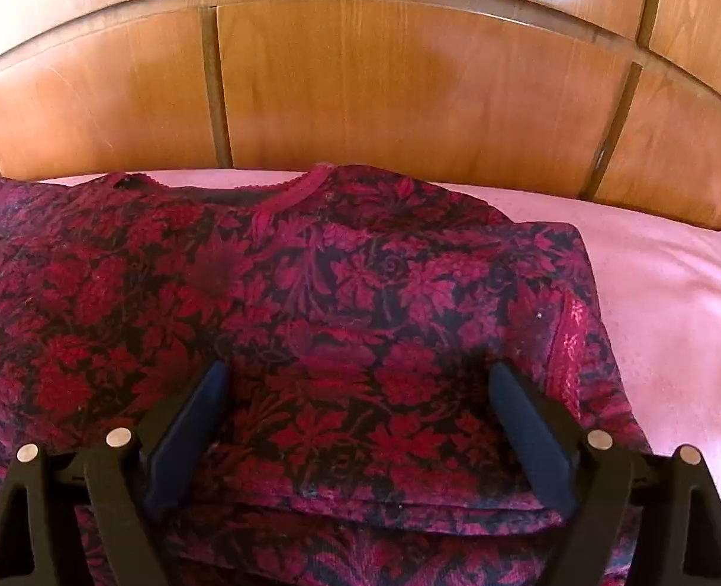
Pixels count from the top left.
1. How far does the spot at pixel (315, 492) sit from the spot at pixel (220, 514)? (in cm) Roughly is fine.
3
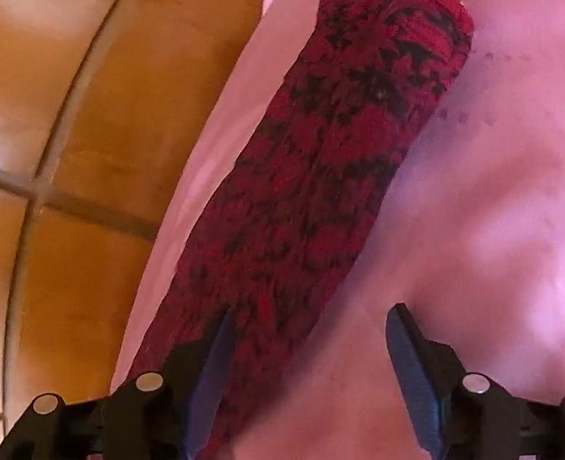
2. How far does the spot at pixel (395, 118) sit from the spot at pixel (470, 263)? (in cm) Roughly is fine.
5
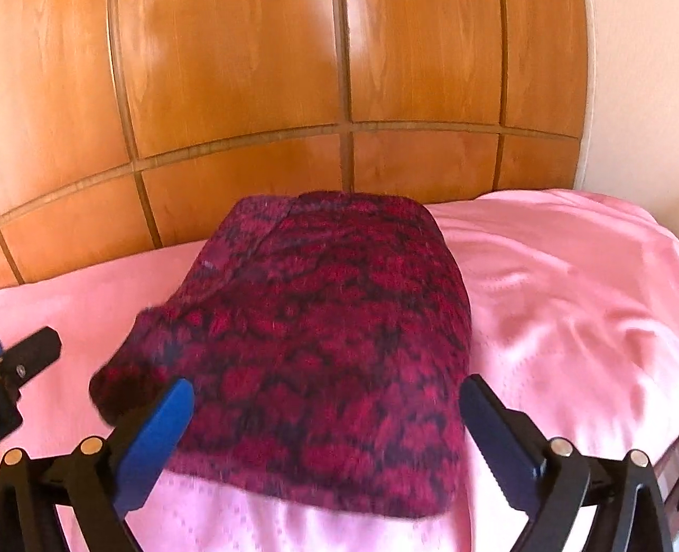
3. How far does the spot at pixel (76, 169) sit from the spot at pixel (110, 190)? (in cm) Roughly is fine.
8
